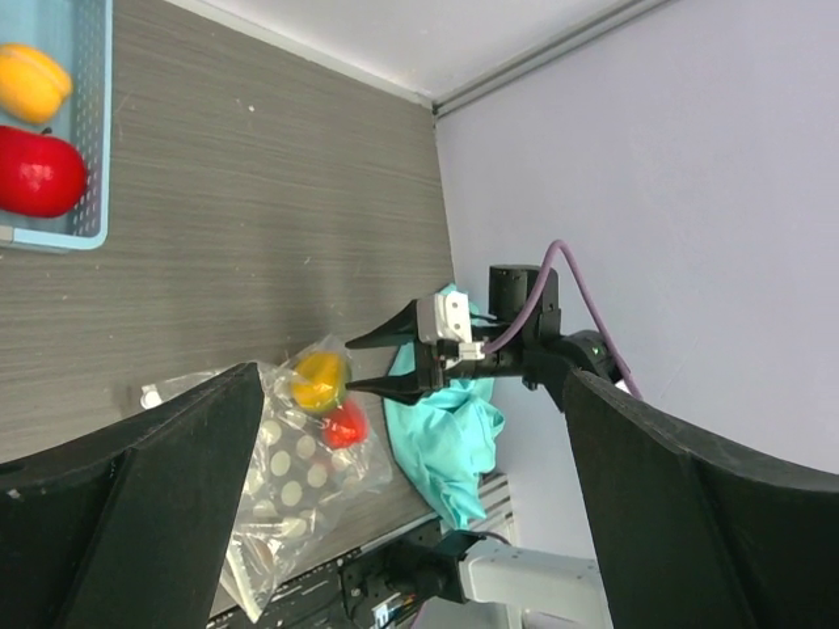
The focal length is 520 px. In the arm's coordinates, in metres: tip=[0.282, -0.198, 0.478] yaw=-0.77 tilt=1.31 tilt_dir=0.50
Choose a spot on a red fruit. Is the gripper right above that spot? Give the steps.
Red fruit: pixel (42, 167)
Spot straight below the gripper: (21, 432)
Error right in the picture ≈ -0.043 m (as if seen from straight overhead; perspective puts the point's pixel right of the landing spot)
Error up in the picture ≈ 0.212 m
Picture right, in the arm's axes = (cos(yaw), sin(yaw)) = (cos(-0.77), sin(-0.77)) = (0.718, -0.696)
Picture up, in the arm's axes = (-sin(yaw), cos(yaw)) = (0.696, 0.718)
Move = error right · picture right + error up · picture up = -0.043 · (0.718, -0.696) + 0.212 · (0.696, 0.718) = (0.117, 0.182) m
New position = tip + move = (0.282, -0.198) + (0.117, 0.182) = (0.399, -0.016) m
Length of the move = √(0.117² + 0.182²) = 0.216 m
Lined up (within 0.02 m)? 0.216 ≥ 0.02, so no
